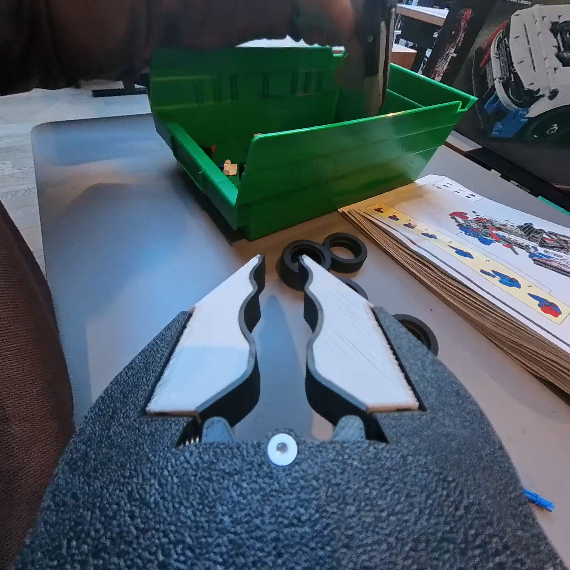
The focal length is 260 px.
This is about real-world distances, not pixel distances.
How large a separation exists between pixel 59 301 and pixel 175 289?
0.082 m

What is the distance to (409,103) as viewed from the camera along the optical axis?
333 mm

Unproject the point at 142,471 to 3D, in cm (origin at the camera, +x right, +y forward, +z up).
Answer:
(-2.7, 4.8, -3.5)

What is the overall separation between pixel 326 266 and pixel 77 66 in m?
0.294

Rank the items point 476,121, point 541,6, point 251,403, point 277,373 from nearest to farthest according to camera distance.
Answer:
point 251,403
point 277,373
point 541,6
point 476,121

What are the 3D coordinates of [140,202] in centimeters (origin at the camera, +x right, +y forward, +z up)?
(-15.1, 27.0, 8.7)

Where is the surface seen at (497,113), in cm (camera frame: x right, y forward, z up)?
(36.0, 43.6, 29.1)

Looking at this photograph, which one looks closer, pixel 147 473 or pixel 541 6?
pixel 147 473

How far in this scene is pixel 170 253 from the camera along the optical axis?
0.233 metres

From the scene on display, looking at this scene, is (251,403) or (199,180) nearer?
(251,403)

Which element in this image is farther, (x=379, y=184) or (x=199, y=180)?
(x=379, y=184)

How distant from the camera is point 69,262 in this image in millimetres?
214

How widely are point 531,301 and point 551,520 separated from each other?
13.9 cm

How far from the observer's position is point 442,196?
326 millimetres

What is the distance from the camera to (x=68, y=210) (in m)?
0.251

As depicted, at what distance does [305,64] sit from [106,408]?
445 millimetres

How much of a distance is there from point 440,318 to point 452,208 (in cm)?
15.7

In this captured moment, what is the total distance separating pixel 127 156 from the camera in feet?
1.048

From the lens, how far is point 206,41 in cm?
24.7

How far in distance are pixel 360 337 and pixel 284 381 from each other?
10.7cm

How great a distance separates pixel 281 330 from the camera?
199 millimetres

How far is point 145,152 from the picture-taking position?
330mm

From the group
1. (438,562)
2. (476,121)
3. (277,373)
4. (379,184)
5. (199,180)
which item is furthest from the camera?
(476,121)
